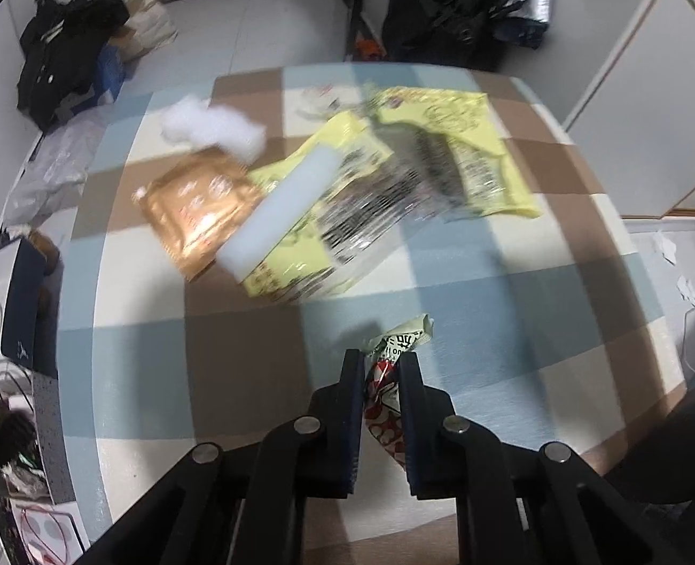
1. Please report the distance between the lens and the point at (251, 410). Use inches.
5.7
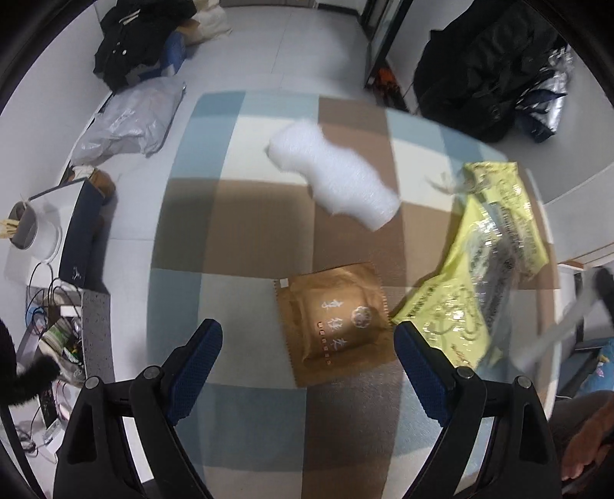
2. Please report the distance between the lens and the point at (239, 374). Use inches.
4.6
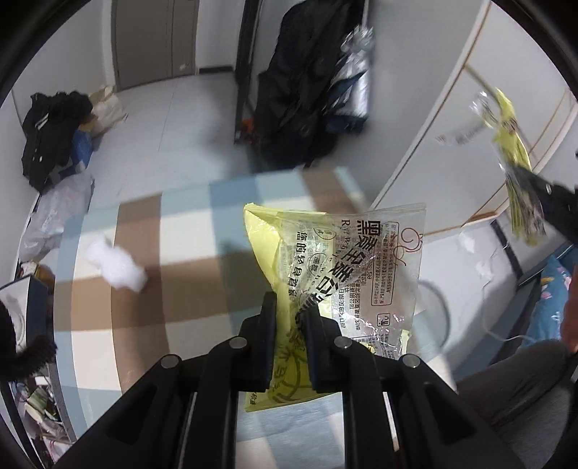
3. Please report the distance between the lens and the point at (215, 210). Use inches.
9.8
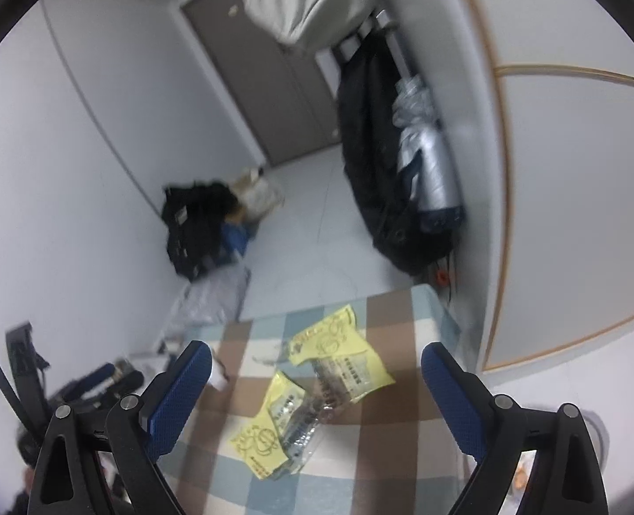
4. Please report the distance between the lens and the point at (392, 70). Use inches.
12.6
